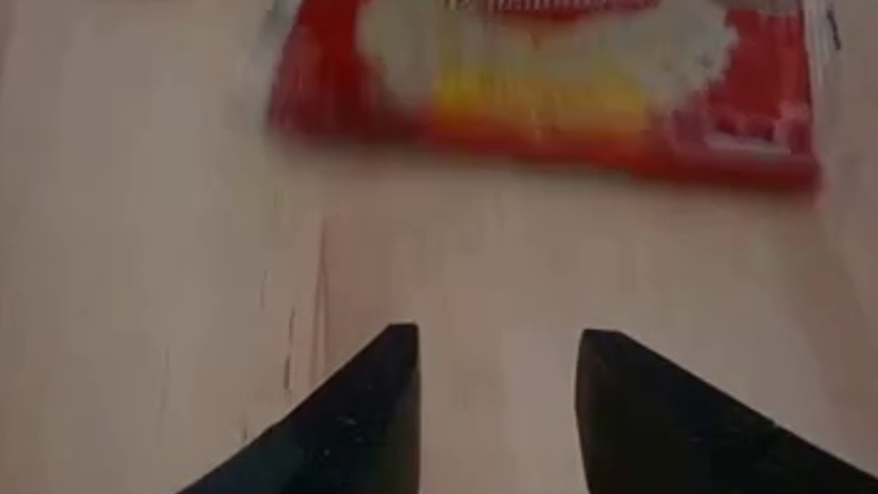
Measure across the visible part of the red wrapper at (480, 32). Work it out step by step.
Actual span ≈ 16.5 cm
Edges: (286, 19), (808, 55)
Span in pixels = √((808 - 286)² + (55 - 19)²) = 523 px
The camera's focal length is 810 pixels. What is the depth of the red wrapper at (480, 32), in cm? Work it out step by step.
Depth = focal length · actual span / span in pixels = 810 · 16.5 / 523 = 25.6 cm
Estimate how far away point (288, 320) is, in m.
0.218
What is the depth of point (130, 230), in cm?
23.6
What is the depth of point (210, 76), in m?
0.269
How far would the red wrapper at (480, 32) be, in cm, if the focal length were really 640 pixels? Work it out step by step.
Depth = focal length · actual span / span in pixels = 640 · 16.5 / 523 = 20.2 cm
